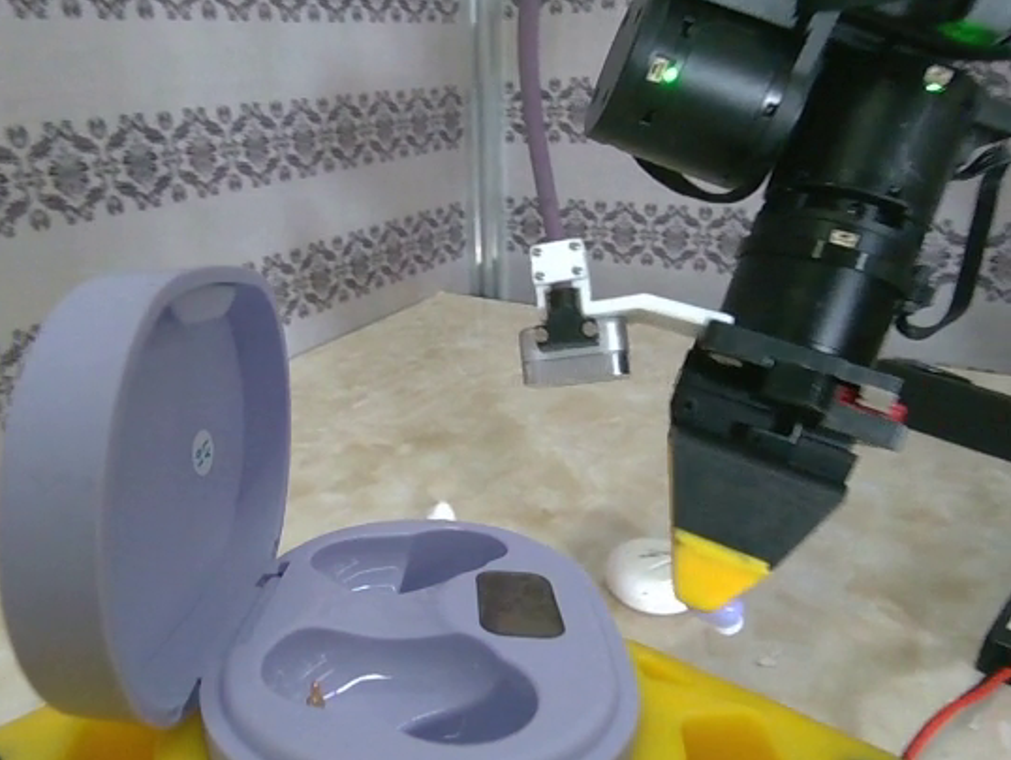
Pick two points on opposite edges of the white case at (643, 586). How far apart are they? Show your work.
Real size: about 4.0 cm
Endpoints: (632, 541), (651, 614)
Apparent size = sqrt((651 - 632)^2 + (614 - 541)^2) = 75 px
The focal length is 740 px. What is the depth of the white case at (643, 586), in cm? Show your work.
Depth = focal length * real size / apparent size = 740 * 4.0 / 75 = 39.5 cm
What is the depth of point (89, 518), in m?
0.052
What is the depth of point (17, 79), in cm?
48.4
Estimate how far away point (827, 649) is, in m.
0.341
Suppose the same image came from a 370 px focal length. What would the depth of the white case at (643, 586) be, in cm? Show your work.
Depth = focal length * real size / apparent size = 370 * 4.0 / 75 = 19.7 cm
